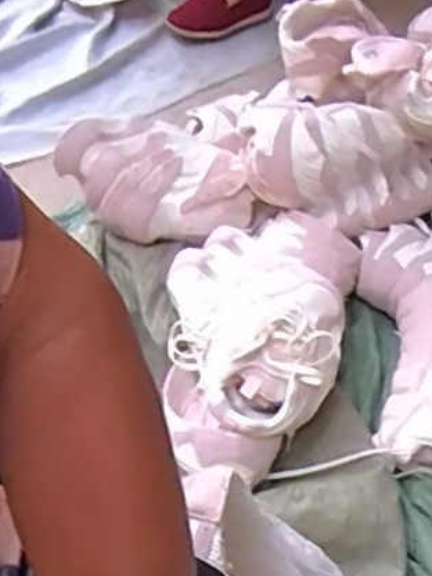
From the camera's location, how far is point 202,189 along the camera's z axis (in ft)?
3.546

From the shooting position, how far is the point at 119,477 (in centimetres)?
30.8

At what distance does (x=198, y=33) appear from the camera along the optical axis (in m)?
1.620

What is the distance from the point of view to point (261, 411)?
86.3 centimetres

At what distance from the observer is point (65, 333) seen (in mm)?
310

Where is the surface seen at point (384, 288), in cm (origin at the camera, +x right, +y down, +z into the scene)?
(22.1, 0.1, 101.8)

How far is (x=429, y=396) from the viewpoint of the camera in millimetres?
843

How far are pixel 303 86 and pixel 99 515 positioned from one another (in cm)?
100.5

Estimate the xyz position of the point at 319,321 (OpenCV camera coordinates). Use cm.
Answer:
(12.1, 4.0, 91.1)

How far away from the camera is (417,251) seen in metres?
1.009

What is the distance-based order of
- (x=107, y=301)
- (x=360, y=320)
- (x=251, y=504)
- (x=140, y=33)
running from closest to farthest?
(x=107, y=301) < (x=251, y=504) < (x=360, y=320) < (x=140, y=33)

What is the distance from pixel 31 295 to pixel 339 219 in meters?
0.770

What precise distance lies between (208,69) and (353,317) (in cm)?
69.5

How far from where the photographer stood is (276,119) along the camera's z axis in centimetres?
101.2

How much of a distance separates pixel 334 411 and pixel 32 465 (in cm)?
64.0

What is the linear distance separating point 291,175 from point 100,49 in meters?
0.753

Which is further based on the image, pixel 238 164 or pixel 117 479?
pixel 238 164

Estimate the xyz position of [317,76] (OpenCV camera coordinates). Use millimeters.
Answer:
(151, -310, 1168)

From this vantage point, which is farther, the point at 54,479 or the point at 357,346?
the point at 357,346

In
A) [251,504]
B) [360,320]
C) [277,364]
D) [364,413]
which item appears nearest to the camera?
[251,504]

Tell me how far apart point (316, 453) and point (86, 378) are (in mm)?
613

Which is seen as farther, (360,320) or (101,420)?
(360,320)

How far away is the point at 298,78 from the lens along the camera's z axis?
1202 mm
